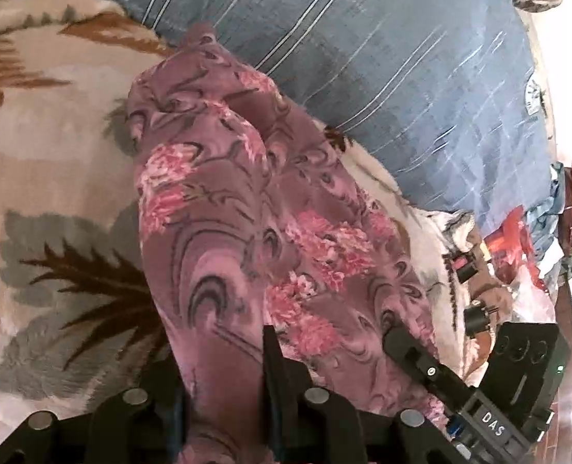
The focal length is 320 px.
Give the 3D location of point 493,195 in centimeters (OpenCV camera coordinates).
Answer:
(52.2, -9.7, 66.9)

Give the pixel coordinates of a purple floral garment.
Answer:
(240, 205)

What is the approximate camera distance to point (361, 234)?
0.235 m

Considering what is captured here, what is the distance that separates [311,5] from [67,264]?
335 millimetres

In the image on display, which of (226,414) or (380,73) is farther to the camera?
(380,73)

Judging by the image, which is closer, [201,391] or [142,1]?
[201,391]

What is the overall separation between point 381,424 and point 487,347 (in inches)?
26.13

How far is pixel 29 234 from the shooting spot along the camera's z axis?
110 mm

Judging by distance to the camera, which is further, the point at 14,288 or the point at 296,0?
the point at 296,0

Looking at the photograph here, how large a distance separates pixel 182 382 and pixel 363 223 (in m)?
0.189

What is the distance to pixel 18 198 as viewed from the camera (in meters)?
0.111

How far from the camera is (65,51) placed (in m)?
0.167

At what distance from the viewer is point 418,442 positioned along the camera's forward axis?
0.062 m

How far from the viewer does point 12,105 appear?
0.124 meters

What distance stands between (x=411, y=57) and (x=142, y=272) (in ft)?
1.373

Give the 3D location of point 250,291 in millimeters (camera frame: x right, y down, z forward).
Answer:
(-12, 20, 105)

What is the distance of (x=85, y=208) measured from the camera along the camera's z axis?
0.449 feet

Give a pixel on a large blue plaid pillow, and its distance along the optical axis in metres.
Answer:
[343,20], 0.306 metres

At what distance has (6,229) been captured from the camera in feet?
0.334
